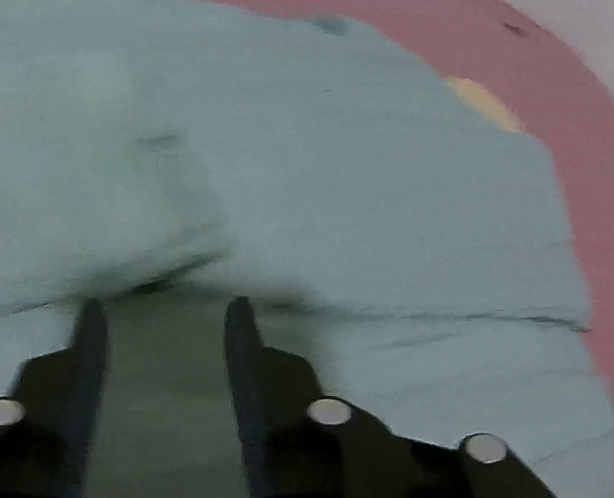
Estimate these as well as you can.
Q: What's the z-distance of point <185, 366> from the camera?
(A) 185 millimeters (B) 334 millimeters
A: (A)
Q: Compute the depth of point <48, 297> in camera coordinates.
(A) 164 millimeters (B) 326 millimeters (C) 83 millimeters
A: (A)
Q: At what distance from the camera does point <527, 16> appear?
(A) 877 millimeters (B) 1343 millimeters
A: (A)
Q: From the camera's viewpoint, is point <199, 215> closer in than point <532, 67>?
(A) Yes (B) No
A: (A)
Q: Any idea how far point <199, 215> is from point <185, 366>?
(A) 47 millimeters (B) 68 millimeters
A: (B)
Q: What is the distance between point <48, 297> and point <532, 67>, measured point to point?
(A) 347 millimeters (B) 737 millimeters
A: (B)
Q: Camera-to-point <210, 478> range?
(A) 168 millimeters (B) 115 millimeters (C) 247 millimeters
A: (A)
Q: How far would I have to move to get from point <63, 226> to point <527, 16> in a straight line?
(A) 2012 millimeters (B) 4115 millimeters (C) 481 millimeters (D) 984 millimeters
A: (D)
